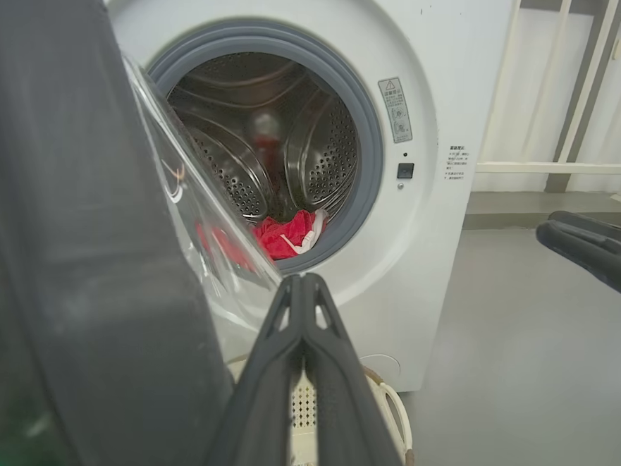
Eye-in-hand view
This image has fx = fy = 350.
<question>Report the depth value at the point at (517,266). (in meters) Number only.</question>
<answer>1.168</answer>
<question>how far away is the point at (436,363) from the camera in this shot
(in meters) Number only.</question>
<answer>0.775</answer>
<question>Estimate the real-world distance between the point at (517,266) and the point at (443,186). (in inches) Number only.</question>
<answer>35.2</answer>
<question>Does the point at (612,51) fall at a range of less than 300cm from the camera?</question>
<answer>yes</answer>
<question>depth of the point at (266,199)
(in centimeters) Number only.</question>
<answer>87.1</answer>
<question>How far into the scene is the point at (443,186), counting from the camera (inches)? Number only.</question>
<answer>18.8</answer>
